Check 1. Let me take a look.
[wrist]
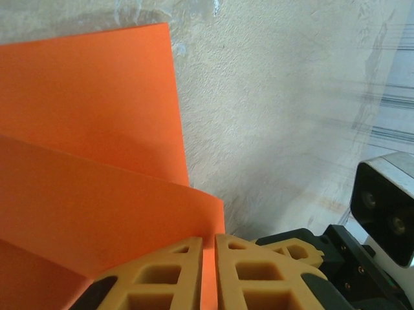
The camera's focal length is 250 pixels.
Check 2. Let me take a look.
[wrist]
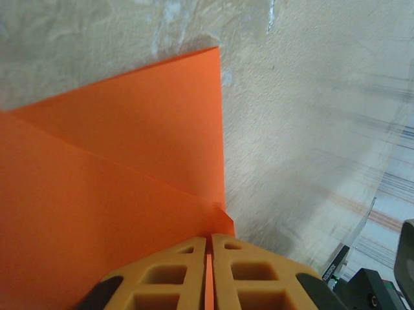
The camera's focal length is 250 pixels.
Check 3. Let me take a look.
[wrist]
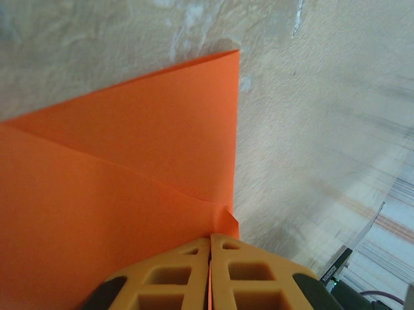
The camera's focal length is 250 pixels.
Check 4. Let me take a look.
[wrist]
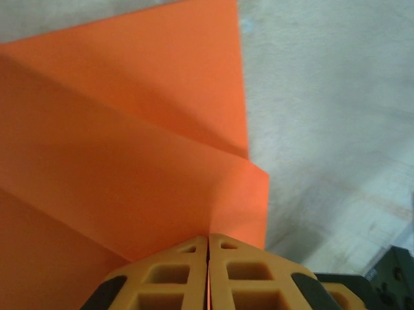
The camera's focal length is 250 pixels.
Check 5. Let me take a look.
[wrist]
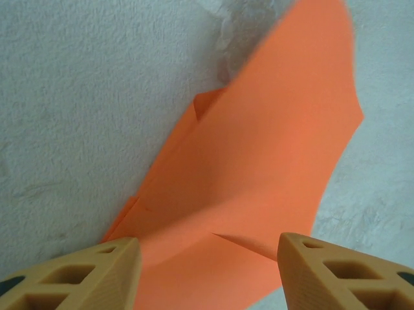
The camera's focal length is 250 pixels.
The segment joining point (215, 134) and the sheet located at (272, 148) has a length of 1.3 in.
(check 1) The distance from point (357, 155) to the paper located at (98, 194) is 21.0 in.
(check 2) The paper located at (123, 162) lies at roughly 2.2 in from the camera.
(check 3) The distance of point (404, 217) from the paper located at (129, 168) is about 28.5 in.
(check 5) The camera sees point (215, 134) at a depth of 4.1 in.
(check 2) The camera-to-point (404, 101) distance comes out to 14.1 in.
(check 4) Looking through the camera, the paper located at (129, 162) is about 2.7 in away.
